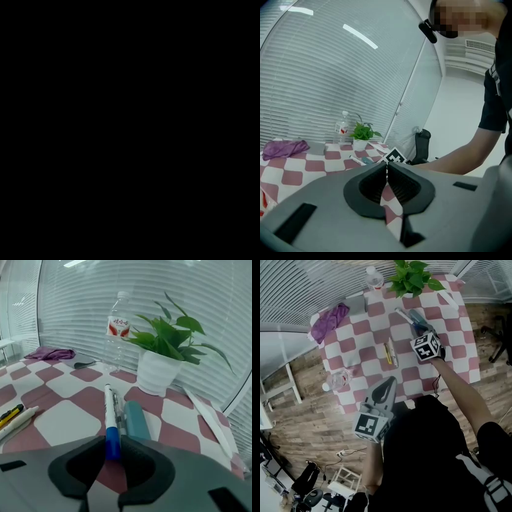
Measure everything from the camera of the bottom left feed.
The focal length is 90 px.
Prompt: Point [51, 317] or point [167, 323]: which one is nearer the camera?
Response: Point [167, 323].

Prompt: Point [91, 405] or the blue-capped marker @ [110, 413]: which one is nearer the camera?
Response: The blue-capped marker @ [110, 413].

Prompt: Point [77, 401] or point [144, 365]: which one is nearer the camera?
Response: Point [77, 401].

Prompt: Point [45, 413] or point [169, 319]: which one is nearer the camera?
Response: Point [45, 413].

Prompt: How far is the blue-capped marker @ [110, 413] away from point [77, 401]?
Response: 7.1 centimeters.

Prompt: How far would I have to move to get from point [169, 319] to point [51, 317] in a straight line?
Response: 59.6 centimeters.

